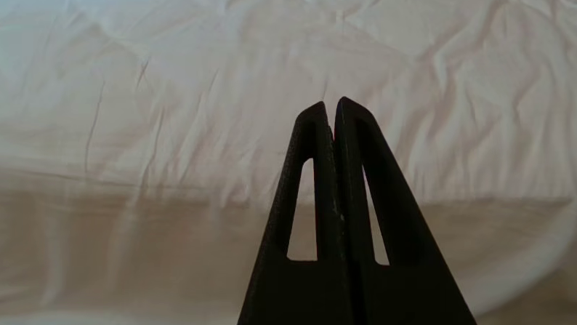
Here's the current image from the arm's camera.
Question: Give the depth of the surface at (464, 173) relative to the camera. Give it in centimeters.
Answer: I'd say 40.2 centimeters.

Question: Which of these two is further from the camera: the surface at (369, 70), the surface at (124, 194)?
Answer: The surface at (369, 70) is deeper.

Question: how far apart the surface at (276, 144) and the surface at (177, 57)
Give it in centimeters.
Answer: About 13.9 centimeters, straight-line.

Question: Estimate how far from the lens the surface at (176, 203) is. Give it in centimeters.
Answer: Approximately 40.0 centimeters.

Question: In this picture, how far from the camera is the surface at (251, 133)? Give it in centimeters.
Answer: About 40.7 centimeters.

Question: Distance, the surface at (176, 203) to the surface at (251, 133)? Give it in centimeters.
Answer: That's roughly 8.6 centimeters.

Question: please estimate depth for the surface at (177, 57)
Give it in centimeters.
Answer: Somewhere near 45.5 centimeters.

